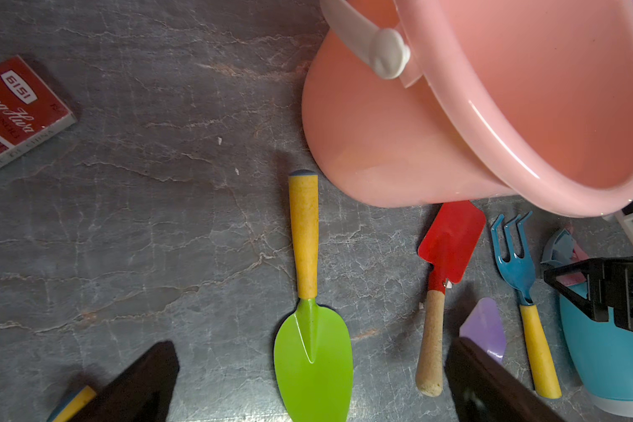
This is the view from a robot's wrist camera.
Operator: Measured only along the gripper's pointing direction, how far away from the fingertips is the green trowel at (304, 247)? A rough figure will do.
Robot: Looks like 5 in.
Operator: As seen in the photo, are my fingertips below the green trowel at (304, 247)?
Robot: Yes.
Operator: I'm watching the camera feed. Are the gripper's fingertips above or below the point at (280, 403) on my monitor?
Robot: In the image, the gripper's fingertips are above the point at (280, 403).
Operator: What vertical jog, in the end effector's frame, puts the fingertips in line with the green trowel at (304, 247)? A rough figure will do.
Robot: Shift 2 in down.
